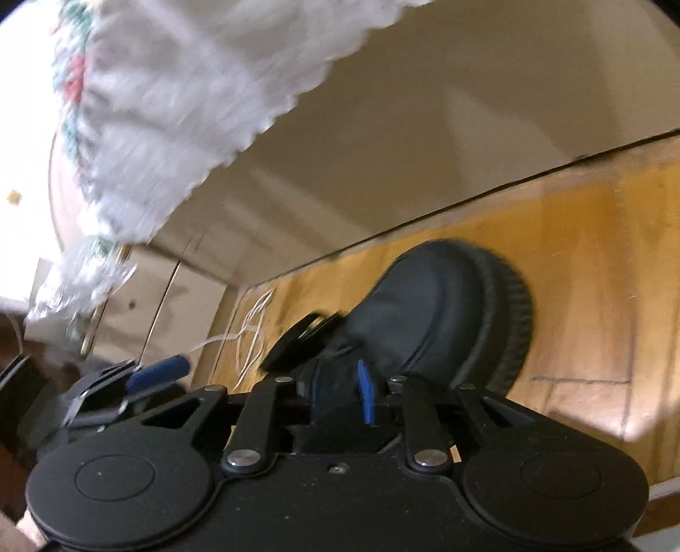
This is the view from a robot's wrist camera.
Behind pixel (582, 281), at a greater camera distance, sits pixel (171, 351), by 0.628 m.
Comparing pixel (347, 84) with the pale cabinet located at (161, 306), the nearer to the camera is pixel (347, 84).
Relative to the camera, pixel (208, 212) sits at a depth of 0.504 m.
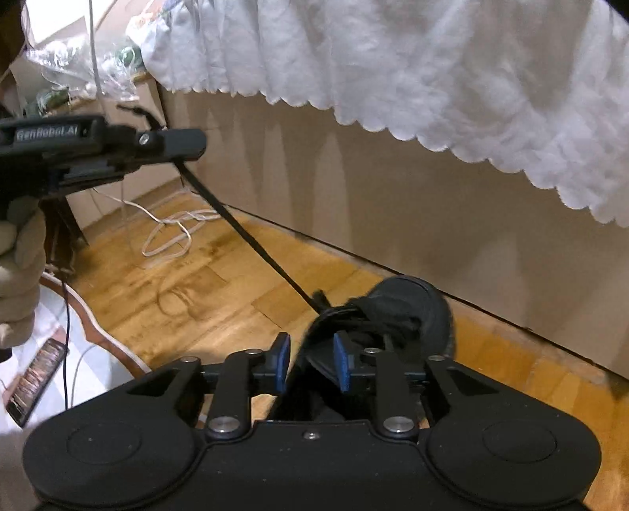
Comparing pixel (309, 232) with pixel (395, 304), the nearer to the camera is pixel (395, 304).
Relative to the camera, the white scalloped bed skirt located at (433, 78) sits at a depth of 0.216 m.
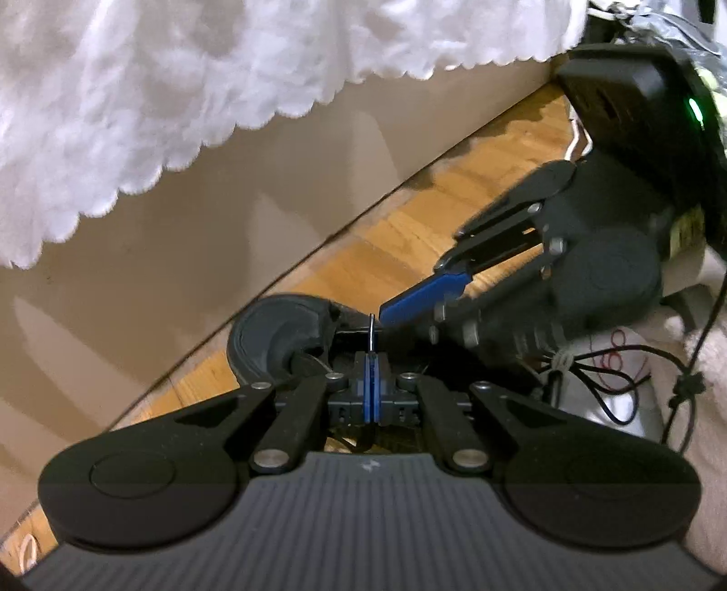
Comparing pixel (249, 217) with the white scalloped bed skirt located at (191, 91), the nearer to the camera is the white scalloped bed skirt located at (191, 91).
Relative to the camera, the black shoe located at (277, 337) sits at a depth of 0.244 m.
